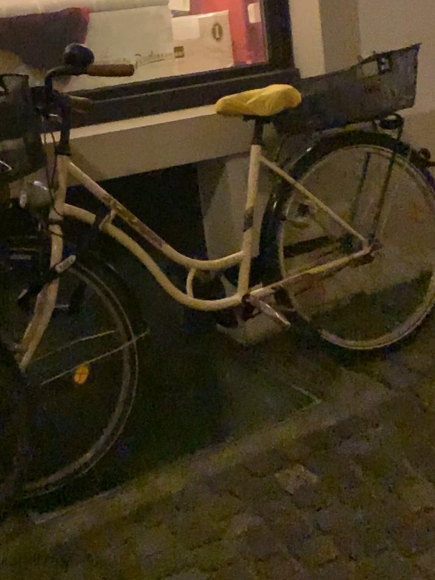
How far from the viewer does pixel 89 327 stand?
119 inches

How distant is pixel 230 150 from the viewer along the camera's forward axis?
3.01 metres

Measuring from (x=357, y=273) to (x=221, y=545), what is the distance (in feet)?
3.73

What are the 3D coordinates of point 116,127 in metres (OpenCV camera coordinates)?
(-0.31, -0.50, 2.93)

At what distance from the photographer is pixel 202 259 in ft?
10.5

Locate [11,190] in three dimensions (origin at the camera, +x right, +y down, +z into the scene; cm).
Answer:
(-52, -25, 240)

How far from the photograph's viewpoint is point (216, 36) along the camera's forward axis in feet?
11.0

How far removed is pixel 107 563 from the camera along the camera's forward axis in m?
2.26

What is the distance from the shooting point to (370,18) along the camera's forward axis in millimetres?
3352

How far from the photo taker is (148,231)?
120 inches

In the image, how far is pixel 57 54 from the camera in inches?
121

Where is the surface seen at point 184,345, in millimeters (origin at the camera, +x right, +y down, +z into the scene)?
(-114, 191, 3336)

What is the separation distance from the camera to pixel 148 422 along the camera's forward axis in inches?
115

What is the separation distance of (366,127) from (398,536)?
134 cm
